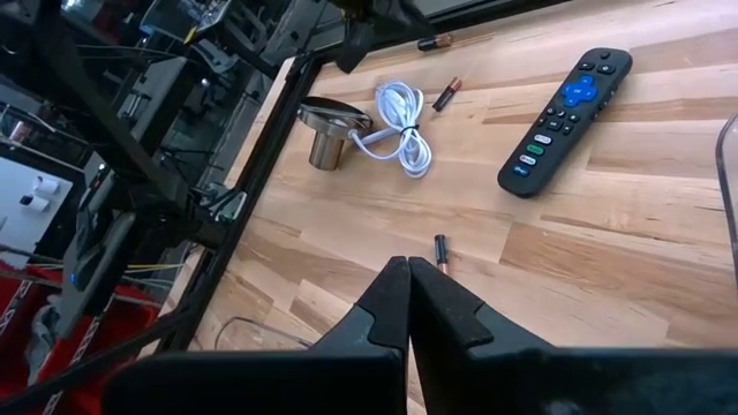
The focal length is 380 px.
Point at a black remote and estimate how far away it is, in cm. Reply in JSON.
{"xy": [585, 92], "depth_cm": 30.0}
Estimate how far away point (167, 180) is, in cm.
55.7
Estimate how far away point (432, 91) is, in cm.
45.9
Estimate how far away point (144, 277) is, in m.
2.301
